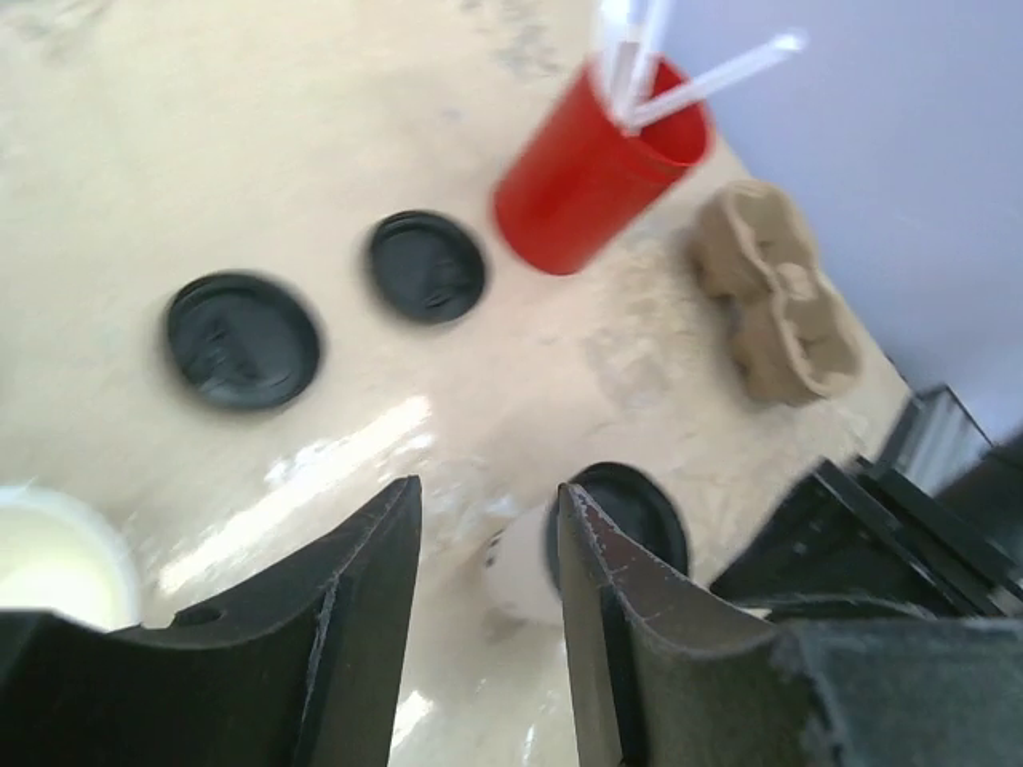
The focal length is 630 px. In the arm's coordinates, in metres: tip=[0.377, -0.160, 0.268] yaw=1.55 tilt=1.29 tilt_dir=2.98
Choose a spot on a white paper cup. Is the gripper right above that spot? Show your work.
White paper cup: at (66, 566)
Going straight down, the gripper lands at: (309, 592)
Error right in the image: about -0.105 m
Error up in the image: about -0.005 m, after correcting for the viewing angle (in raw pixels, the point is above the landing spot)
Image right, in the arm's axes = (cos(yaw), sin(yaw)) = (cos(1.55), sin(1.55)) = (0.021, 1.000)
Image up, in the arm's axes = (-sin(yaw), cos(yaw)) = (-1.000, 0.021)
Move = error right * image right + error up * image up = -0.105 * (0.021, 1.000) + (-0.005) * (-1.000, 0.021) = (0.003, -0.105) m
Target = tip + move = (0.377, -0.160) + (0.003, -0.105) = (0.380, -0.265) m
Distance to move = sqrt(0.003^2 + (-0.105)^2) = 0.105 m
Lined up (within 0.02 m)? 0.105 >= 0.02, so no
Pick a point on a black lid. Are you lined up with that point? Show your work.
Black lid: at (243, 339)
Going straight down, the gripper lands at: (309, 592)
Error right in the image: about -0.060 m
Error up in the image: about 0.147 m
Image right, in the arm's axes = (cos(yaw), sin(yaw)) = (cos(1.55), sin(1.55)) = (0.021, 1.000)
Image up, in the arm's axes = (-sin(yaw), cos(yaw)) = (-1.000, 0.021)
Move = error right * image right + error up * image up = -0.060 * (0.021, 1.000) + 0.147 * (-1.000, 0.021) = (-0.148, -0.057) m
Target = tip + move = (0.377, -0.160) + (-0.148, -0.057) = (0.229, -0.217) m
Distance to move = sqrt((-0.148)^2 + (-0.057)^2) = 0.159 m
Lined up (within 0.02 m)? 0.159 >= 0.02, so no
